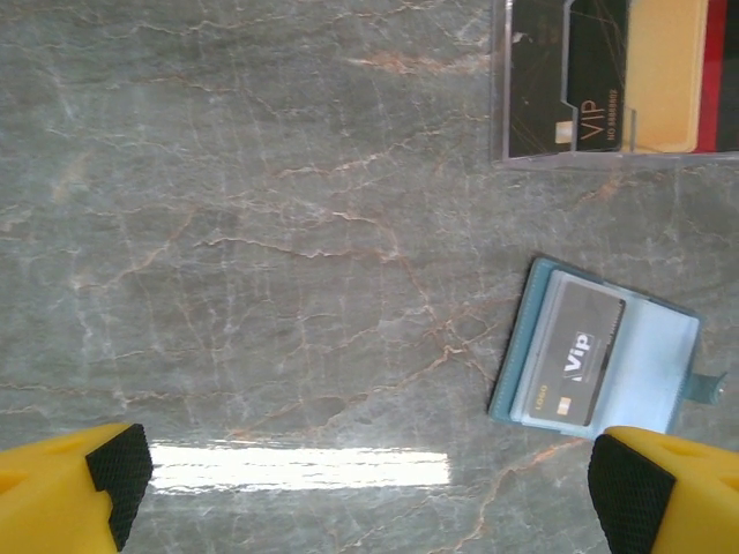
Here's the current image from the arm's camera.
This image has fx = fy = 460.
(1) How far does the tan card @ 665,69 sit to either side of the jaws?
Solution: 15.1 cm right
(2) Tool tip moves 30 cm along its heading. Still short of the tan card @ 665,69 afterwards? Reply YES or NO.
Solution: NO
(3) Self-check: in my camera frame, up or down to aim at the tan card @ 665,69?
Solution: up
